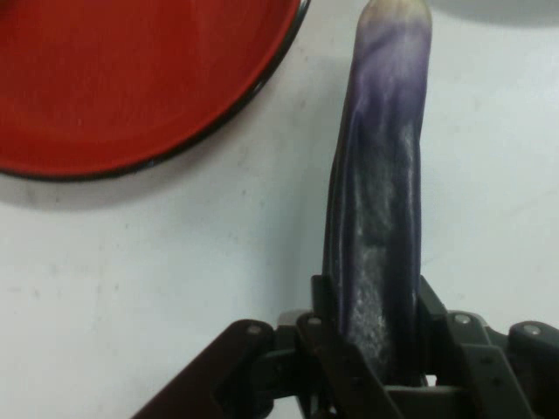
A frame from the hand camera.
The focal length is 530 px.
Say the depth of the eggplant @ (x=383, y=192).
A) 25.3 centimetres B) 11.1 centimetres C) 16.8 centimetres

C)

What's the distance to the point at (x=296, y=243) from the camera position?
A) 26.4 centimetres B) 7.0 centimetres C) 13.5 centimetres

A)

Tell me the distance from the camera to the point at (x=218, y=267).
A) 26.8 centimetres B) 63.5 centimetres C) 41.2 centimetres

A)

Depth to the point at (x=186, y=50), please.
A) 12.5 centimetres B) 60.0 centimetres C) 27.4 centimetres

C)

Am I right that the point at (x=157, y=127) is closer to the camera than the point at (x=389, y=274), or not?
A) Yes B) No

B)

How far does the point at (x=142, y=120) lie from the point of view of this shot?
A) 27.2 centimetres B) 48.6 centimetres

A)

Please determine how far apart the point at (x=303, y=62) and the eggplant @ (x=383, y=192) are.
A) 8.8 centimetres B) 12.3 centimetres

B)

